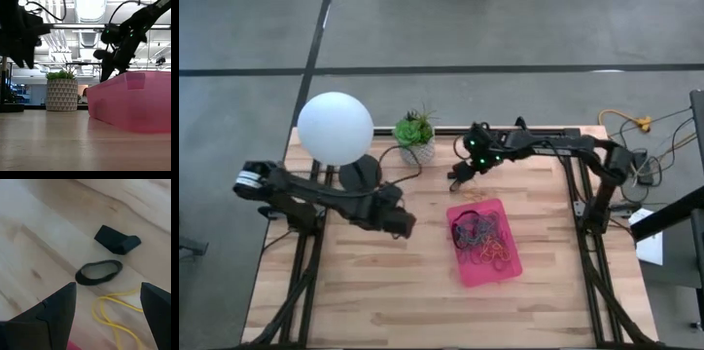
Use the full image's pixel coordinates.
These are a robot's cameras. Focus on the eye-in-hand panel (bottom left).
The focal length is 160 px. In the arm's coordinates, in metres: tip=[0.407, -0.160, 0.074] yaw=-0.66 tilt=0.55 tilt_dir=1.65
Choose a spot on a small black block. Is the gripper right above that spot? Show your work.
Small black block: pixel (117, 239)
Where the gripper would land: (131, 282)
Error right in the image: about -0.013 m
Error up in the image: about 0.049 m
Image right, in the arm's axes = (cos(yaw), sin(yaw)) = (cos(-0.66), sin(-0.66)) = (0.790, -0.613)
Image up, in the arm's axes = (-sin(yaw), cos(yaw)) = (0.613, 0.790)
Move = error right * image right + error up * image up = -0.013 * (0.790, -0.613) + 0.049 * (0.613, 0.790) = (0.020, 0.047) m
Target = tip + move = (0.407, -0.160) + (0.020, 0.047) = (0.427, -0.113) m
Distance to move = sqrt(0.020^2 + 0.047^2) = 0.051 m
Lined up (within 0.02 m)? 0.051 >= 0.02, so no
